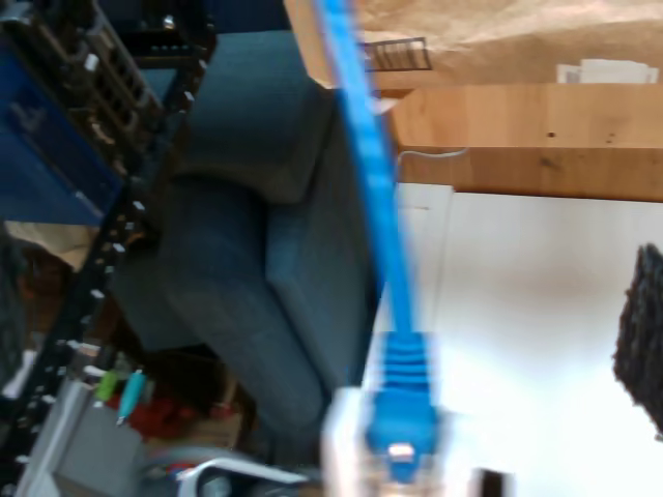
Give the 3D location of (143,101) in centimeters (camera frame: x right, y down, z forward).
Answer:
(-16.6, -12.3, 53.9)

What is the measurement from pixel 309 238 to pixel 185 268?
0.253 metres

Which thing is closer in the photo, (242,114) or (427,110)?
(427,110)

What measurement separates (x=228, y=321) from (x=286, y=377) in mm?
227

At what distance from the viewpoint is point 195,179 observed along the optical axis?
1204 millimetres

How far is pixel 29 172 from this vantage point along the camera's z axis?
46.4 centimetres

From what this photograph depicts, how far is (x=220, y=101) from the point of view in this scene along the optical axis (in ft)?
4.132

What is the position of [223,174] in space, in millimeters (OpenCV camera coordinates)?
(-219, -136, 1195)

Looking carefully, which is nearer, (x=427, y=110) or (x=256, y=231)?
(x=427, y=110)

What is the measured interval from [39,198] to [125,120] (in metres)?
0.091

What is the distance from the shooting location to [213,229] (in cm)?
112.6

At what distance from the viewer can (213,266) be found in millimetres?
1083

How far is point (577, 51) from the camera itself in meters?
0.480

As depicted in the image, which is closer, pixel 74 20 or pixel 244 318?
pixel 74 20

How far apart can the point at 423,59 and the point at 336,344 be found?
0.929 meters

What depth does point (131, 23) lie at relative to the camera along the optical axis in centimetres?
66.3

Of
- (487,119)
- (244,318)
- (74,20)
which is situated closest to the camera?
(74,20)

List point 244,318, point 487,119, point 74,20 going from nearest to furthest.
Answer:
point 74,20 < point 487,119 < point 244,318

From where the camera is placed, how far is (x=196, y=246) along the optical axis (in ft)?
3.619

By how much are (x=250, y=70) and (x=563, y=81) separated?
90.2cm

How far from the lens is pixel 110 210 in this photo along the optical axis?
1.720ft

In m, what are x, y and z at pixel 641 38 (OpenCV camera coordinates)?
(0.217, -0.149, 0.456)

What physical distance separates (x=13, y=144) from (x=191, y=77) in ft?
0.754
